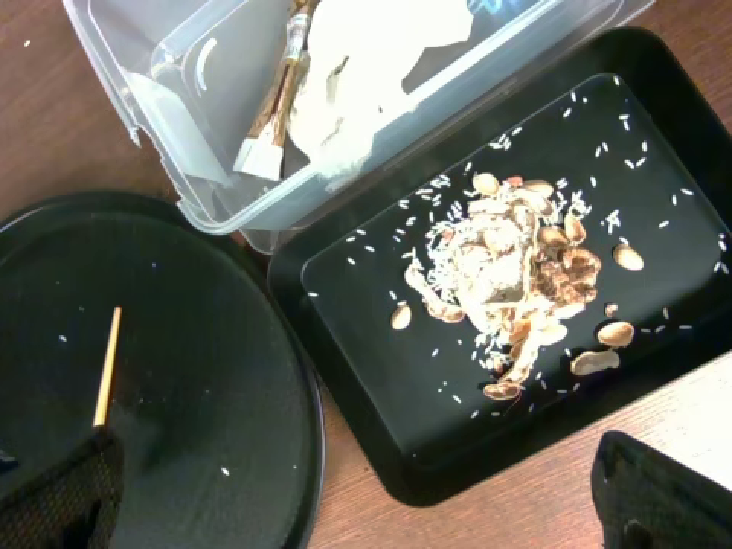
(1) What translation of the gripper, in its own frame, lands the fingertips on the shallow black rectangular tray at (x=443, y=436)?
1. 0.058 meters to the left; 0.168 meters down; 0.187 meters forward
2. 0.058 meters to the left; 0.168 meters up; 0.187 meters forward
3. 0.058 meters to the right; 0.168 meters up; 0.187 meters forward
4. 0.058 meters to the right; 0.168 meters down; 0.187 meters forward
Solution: 4.
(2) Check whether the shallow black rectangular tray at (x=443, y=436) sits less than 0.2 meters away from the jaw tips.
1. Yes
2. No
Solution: 2.
